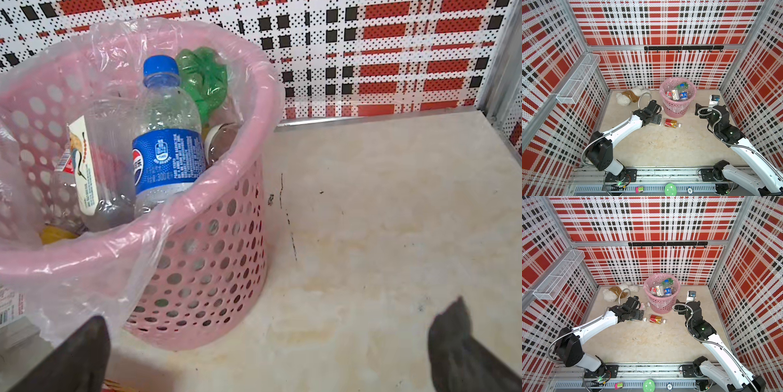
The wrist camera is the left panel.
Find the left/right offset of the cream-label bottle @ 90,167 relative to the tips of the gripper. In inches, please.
Roughly 6 in to the left.
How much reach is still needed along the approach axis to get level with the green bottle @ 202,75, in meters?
Roughly 0.25 m ahead of the tips.
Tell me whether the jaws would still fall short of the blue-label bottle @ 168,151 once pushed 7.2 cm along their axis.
yes
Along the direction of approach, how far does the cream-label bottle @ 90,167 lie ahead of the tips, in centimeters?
The cream-label bottle @ 90,167: 17 cm.
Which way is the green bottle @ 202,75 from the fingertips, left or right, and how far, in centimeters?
It comes to 6 cm to the left.
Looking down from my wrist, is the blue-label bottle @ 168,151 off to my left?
yes
